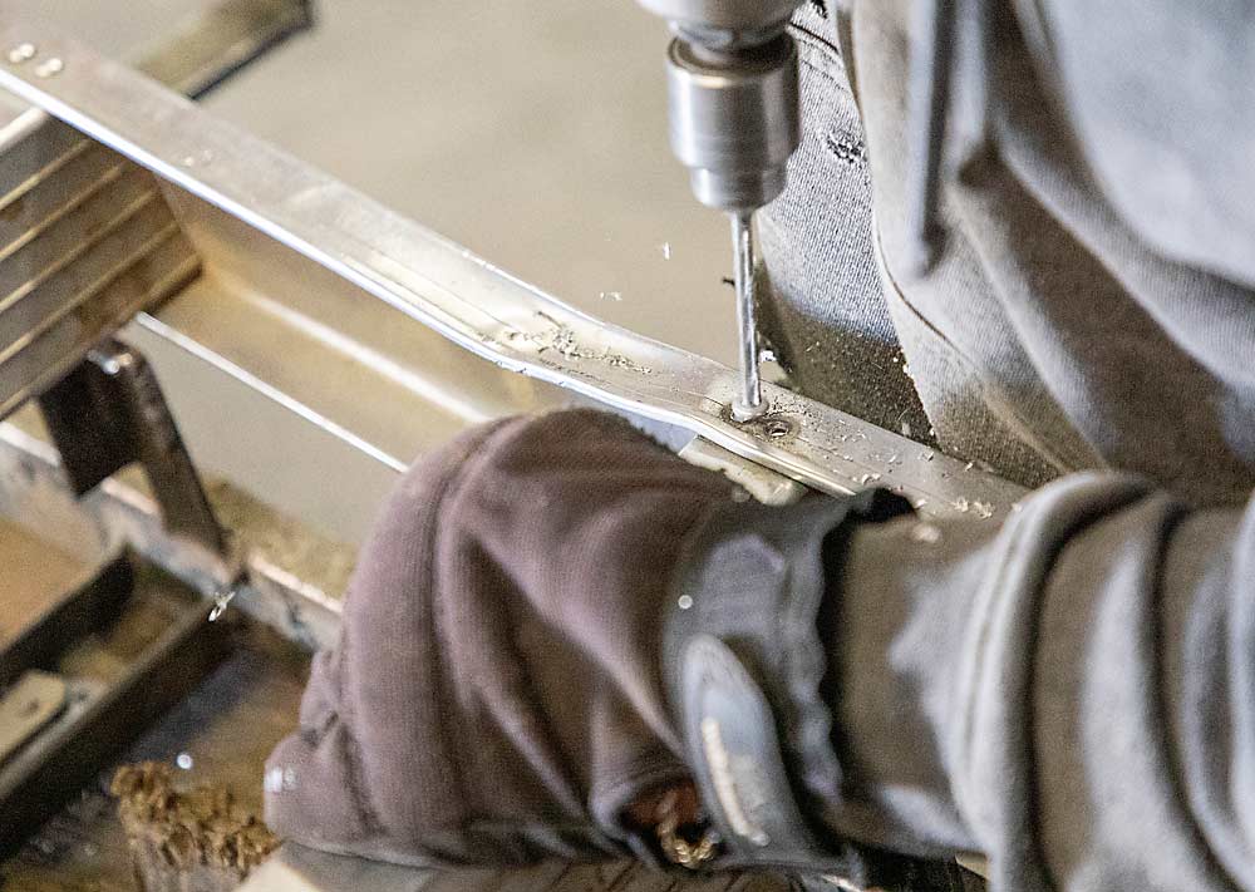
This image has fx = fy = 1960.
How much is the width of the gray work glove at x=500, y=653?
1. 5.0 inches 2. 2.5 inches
1. 5.0 inches
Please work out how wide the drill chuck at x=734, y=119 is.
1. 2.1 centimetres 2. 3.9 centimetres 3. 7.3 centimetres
2. 3.9 centimetres
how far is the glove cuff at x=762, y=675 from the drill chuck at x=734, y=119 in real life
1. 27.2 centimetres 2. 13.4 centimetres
2. 13.4 centimetres
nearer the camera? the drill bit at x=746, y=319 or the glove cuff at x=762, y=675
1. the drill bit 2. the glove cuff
2. the glove cuff
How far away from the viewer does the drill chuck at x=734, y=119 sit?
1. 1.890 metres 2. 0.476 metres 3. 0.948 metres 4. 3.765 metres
2. 0.476 metres
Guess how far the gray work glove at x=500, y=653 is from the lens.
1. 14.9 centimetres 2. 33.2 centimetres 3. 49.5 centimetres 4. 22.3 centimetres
3. 49.5 centimetres
